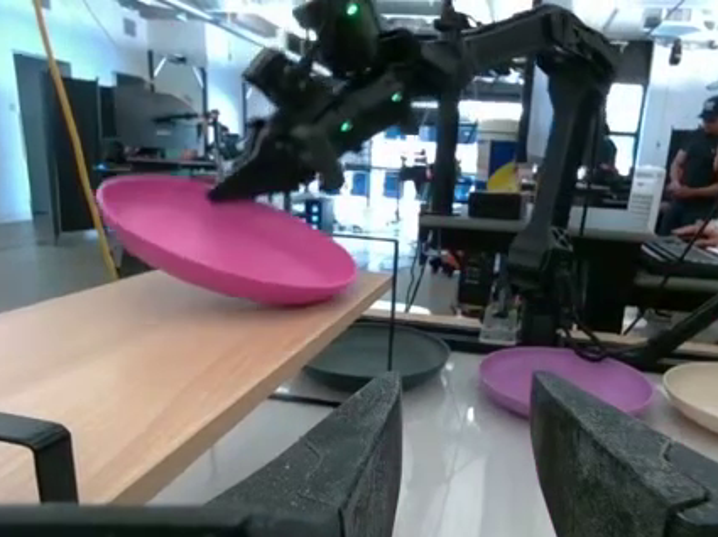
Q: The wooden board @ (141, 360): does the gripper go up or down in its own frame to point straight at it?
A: Move down.
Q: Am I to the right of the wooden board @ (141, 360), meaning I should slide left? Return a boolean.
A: True
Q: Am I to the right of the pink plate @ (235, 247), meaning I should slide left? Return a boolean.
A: True
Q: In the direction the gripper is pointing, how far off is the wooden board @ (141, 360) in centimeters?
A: About 17.4 cm.
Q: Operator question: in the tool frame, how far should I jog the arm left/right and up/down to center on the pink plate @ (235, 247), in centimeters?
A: It's 17.1 cm to the left and 5.7 cm down in the gripper's frame.
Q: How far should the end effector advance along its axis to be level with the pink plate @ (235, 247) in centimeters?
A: Around 36.9 cm to go.
